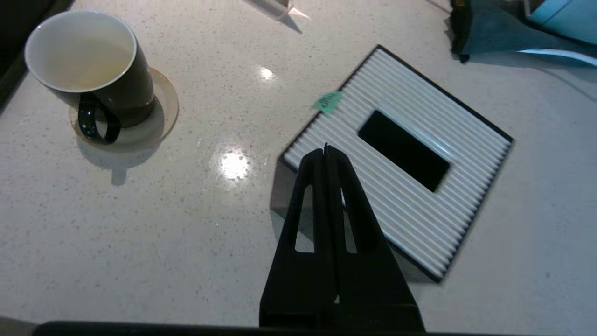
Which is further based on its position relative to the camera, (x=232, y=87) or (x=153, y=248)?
(x=232, y=87)

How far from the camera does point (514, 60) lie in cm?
46.6

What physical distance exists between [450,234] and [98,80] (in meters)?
0.366

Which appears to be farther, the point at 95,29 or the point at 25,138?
the point at 25,138

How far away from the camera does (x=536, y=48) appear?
0.447 meters

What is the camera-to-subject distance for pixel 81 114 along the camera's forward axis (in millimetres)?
264

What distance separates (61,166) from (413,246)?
14.18 inches

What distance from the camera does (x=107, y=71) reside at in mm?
315

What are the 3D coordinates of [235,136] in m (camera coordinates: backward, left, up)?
(-0.361, 0.077, 0.040)

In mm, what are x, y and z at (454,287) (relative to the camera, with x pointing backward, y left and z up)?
(-336, -174, -133)

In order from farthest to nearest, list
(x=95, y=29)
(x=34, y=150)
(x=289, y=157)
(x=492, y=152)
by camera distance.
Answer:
(x=34, y=150)
(x=95, y=29)
(x=492, y=152)
(x=289, y=157)

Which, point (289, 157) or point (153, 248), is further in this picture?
point (153, 248)

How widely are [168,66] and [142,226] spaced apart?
20.2 cm

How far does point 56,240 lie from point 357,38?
44.1 centimetres

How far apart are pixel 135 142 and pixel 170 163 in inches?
1.88

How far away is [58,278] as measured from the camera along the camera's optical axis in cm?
28.9

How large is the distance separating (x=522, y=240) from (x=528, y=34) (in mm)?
304

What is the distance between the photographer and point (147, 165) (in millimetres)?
337

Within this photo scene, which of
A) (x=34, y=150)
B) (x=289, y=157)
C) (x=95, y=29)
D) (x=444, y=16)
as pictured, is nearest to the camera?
(x=289, y=157)

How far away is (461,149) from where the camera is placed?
22.3cm

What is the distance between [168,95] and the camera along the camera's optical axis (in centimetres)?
36.6

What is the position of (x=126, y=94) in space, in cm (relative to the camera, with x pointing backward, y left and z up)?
(-28.5, 16.5, 7.1)

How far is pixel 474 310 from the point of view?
0.331 metres
